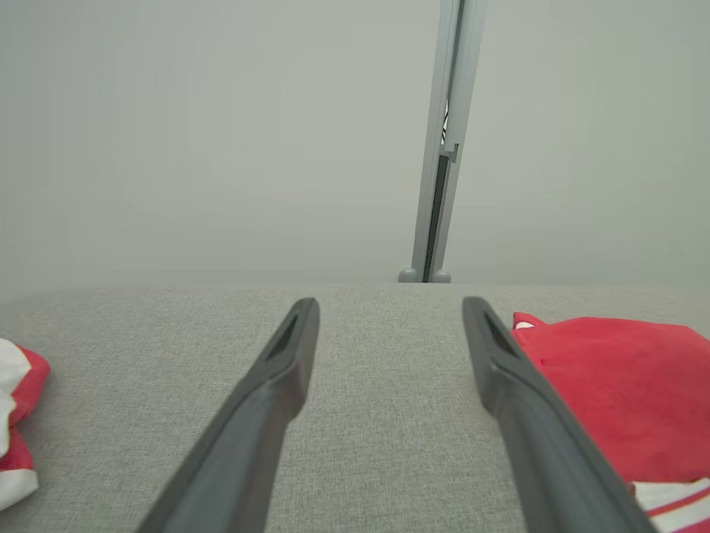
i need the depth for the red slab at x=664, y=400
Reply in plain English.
The distance between the lens and the red slab at x=664, y=400 is 21.6 centimetres.
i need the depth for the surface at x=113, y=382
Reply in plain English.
The distance between the lens and the surface at x=113, y=382 is 28.2 centimetres.
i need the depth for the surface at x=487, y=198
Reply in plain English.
The distance between the lens and the surface at x=487, y=198 is 71.8 centimetres.
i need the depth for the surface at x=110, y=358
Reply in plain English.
The distance between the lens and the surface at x=110, y=358 is 30.9 centimetres.
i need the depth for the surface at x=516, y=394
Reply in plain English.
The distance between the lens and the surface at x=516, y=394 is 6.9 centimetres.
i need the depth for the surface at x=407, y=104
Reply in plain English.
The distance between the lens and the surface at x=407, y=104 is 65.2 centimetres.
